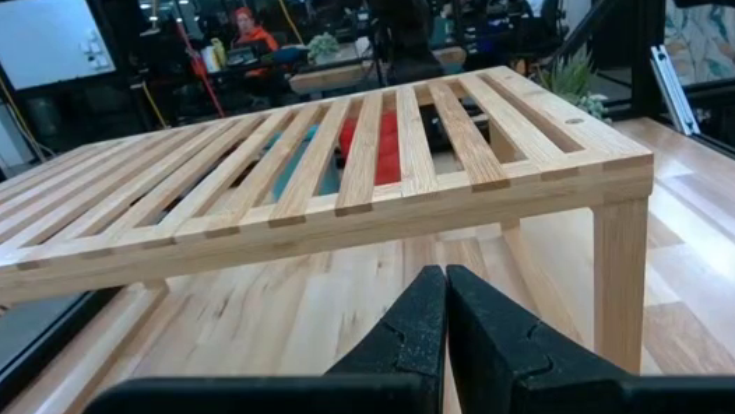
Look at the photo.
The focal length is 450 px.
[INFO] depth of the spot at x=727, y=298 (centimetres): 33.7
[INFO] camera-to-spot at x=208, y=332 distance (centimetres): 46.8
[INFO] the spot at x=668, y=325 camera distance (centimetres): 32.6
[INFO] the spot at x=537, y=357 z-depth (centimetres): 6.2
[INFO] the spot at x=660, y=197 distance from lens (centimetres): 49.6
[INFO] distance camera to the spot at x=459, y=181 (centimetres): 19.4
